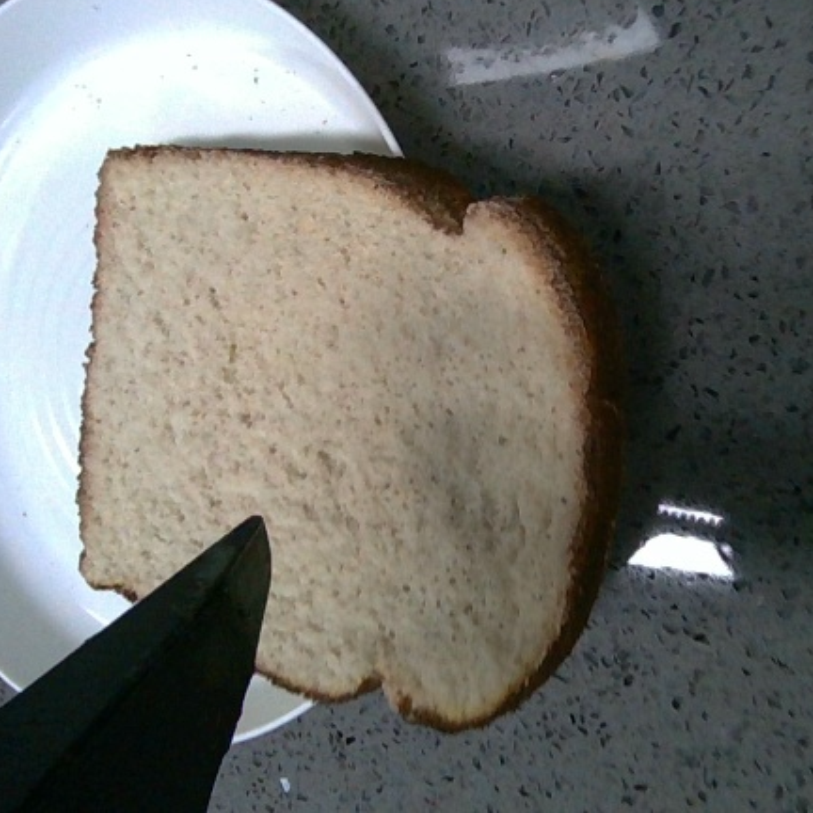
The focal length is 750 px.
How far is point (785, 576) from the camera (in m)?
0.139
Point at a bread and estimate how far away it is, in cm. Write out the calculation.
Position in the image: (347, 352)
Edges: (332, 700), (370, 156)
Apparent span = √((370 − 332)² + (700 − 156)²) = 545 px
True span ≈ 10.0 cm
Distance from the camera = focal length × true span ÷ apparent span = 750 × 10.0 ÷ 545 = 13.8 cm
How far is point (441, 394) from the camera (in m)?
0.127
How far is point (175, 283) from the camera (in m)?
0.164
